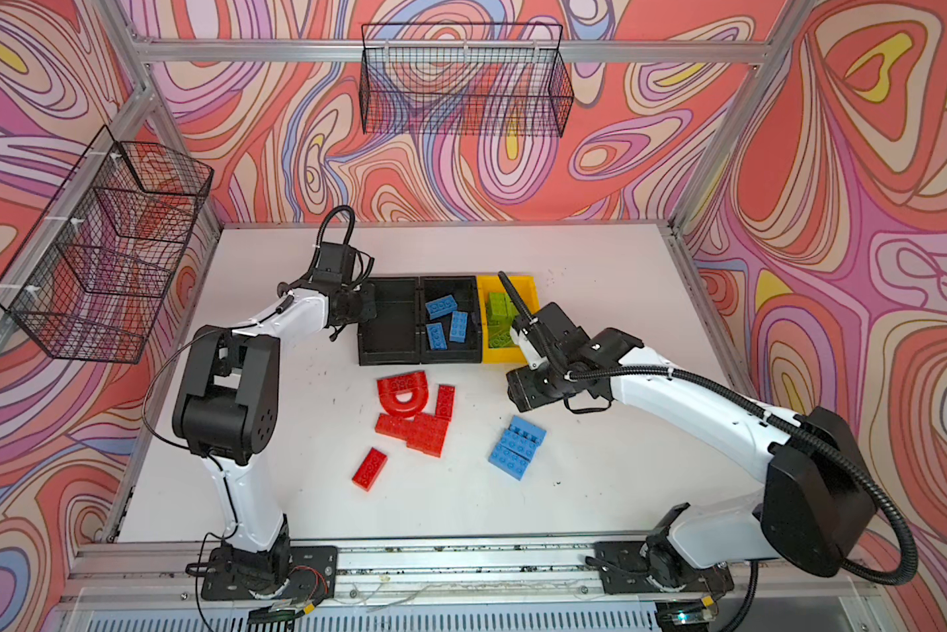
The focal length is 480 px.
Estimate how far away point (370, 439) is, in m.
0.894
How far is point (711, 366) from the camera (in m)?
0.995
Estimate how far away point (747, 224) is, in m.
1.021
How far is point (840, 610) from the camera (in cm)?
72.1
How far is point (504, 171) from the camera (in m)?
1.177
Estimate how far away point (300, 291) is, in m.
0.706
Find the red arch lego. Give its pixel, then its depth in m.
(415, 383), 0.944 m
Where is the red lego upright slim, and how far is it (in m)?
(445, 399), 0.922 m
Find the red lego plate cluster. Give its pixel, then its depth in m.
(427, 433), 0.877 m
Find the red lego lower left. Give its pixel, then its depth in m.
(365, 476), 0.830 m
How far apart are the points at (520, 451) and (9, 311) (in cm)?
77.6
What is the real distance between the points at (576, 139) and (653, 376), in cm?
70.9
